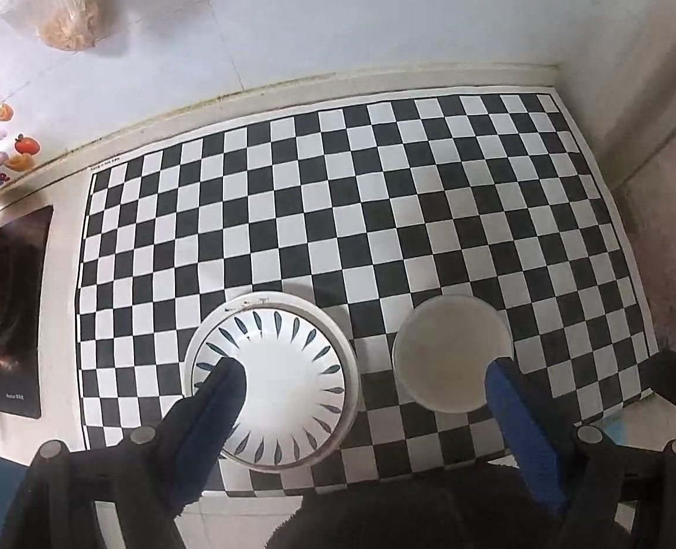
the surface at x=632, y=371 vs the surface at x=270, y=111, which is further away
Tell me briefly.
the surface at x=270, y=111
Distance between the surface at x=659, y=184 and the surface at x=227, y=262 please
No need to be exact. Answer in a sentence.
The distance is about 70cm.
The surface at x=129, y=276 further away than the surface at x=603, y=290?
Yes
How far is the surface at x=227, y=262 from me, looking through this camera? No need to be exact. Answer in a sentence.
The camera is 46cm from the surface at x=227, y=262.
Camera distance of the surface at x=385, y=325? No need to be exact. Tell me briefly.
Roughly 42cm from the viewpoint.
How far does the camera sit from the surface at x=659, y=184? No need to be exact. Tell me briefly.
Estimated at 41cm.
